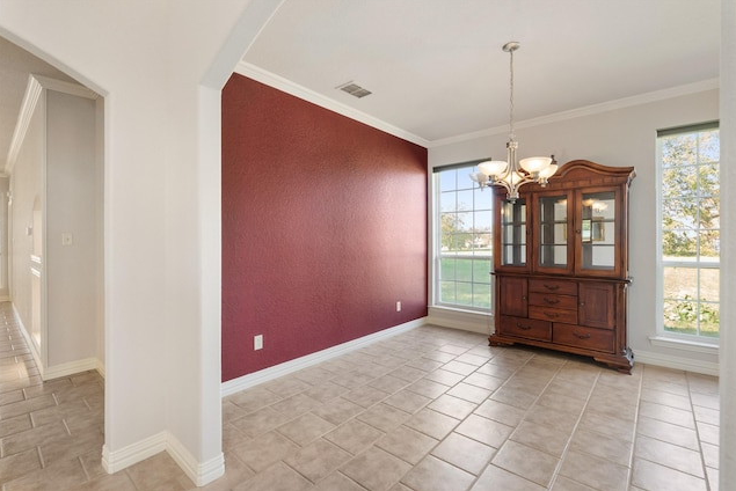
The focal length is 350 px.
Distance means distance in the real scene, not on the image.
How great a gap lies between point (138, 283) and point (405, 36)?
95.5 inches

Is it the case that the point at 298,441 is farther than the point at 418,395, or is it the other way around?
the point at 418,395

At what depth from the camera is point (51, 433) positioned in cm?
225

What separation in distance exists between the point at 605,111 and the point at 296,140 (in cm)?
334

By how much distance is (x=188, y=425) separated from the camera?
1.93 metres

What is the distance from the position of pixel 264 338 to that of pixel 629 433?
2.83m

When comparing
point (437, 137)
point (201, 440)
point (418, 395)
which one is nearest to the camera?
point (201, 440)

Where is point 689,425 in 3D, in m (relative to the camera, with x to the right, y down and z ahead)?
(2.20, 1.23, 2.38)

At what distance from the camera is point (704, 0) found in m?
2.15

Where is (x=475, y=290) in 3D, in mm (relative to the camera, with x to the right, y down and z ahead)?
(1497, 618, 4824)

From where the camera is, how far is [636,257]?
11.9 ft

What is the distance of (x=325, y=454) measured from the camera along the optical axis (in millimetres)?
2074

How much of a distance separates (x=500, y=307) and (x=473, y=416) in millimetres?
1874

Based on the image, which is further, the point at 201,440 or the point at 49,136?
the point at 49,136

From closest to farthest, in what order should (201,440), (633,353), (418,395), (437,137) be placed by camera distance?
(201,440)
(418,395)
(633,353)
(437,137)

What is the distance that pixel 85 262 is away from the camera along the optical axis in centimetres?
336

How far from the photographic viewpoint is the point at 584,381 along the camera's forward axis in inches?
122

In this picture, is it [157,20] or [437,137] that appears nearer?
[157,20]

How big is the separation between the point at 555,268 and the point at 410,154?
2.37 meters

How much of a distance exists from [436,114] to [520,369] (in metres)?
2.92

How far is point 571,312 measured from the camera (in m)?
3.64

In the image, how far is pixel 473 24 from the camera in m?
2.39

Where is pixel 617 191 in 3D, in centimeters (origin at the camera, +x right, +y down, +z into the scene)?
(245, -53, 342)
